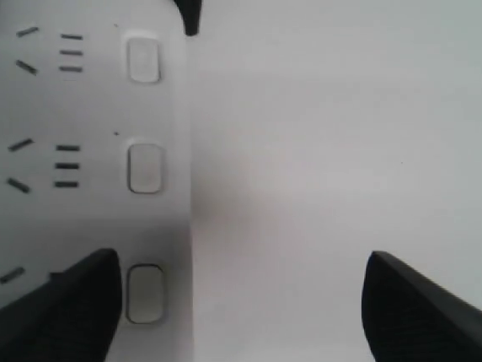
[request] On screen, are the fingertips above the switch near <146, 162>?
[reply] No.
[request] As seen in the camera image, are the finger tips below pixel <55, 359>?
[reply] No.
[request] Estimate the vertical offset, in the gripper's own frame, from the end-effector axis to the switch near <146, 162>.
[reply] The gripper should go 3.0 centimetres up.
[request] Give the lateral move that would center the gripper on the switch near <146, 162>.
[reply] 3.3 centimetres to the left or so.
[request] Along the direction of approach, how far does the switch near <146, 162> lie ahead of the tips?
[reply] Around 3.9 centimetres to go.
